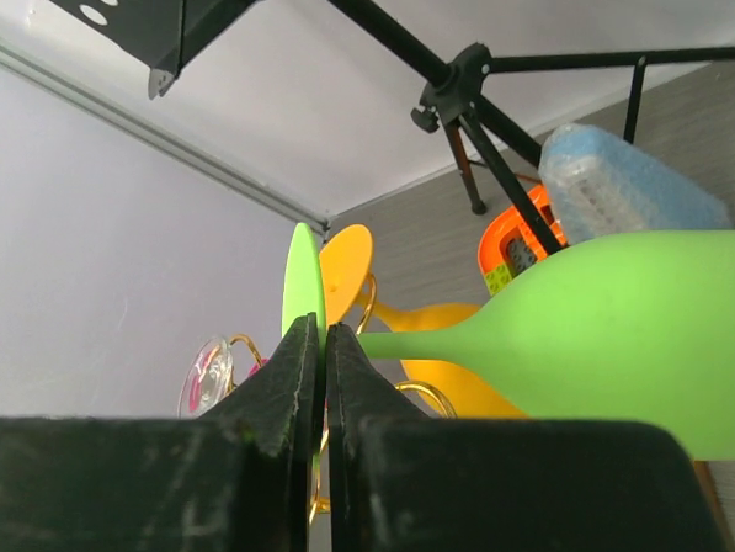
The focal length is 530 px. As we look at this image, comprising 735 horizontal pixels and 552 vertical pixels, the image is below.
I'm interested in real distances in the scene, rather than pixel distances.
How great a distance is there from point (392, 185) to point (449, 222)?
0.190 m

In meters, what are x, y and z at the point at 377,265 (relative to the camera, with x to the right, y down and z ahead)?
(0.014, -0.018, 0.879)

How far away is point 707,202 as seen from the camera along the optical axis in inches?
17.89

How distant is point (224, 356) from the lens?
0.348 meters

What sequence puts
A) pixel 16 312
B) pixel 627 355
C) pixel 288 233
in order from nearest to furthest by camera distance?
pixel 627 355
pixel 16 312
pixel 288 233

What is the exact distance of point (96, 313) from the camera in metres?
0.809

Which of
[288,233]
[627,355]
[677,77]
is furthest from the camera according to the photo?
[288,233]

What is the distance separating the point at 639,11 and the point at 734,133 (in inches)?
6.20

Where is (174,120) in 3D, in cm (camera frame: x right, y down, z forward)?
(-33.0, -26.5, 88.2)

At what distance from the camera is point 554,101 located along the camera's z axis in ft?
2.274

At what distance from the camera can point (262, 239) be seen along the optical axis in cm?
103.2

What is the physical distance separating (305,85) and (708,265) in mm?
674

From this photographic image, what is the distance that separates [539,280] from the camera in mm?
174

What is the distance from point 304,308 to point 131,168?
2.781 ft

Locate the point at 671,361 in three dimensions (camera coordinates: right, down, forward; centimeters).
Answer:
(8.4, 2.4, 15.2)

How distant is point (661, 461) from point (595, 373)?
13.1 cm

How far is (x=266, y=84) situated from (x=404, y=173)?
0.269 m

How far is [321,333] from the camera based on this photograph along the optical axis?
0.440 ft

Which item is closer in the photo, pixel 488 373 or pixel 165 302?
pixel 488 373

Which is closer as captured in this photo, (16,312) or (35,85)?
(16,312)

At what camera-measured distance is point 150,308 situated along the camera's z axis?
86.6cm

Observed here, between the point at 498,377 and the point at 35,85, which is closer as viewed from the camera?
the point at 498,377

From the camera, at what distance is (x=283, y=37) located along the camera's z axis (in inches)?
26.72
